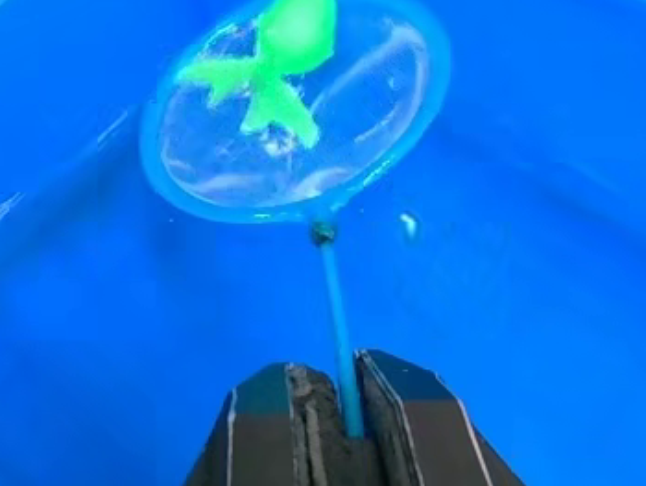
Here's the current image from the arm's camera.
the point at (133, 246) z-depth:
22.5 centimeters.
distant one of the point at (370, 113), the point at (259, 466):
The point at (370, 113).
the green toy fish seen at (279, 61)–the point at (408, 113) distance:
3.6 centimeters.
depth to the green toy fish seen at (279, 61):
16.9 centimeters.
